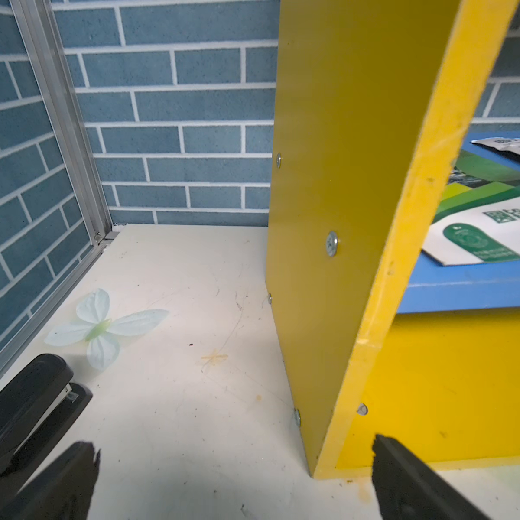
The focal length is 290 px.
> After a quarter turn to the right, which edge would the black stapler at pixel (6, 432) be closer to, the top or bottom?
top
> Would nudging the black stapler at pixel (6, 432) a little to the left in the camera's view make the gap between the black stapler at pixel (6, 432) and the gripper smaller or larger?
larger
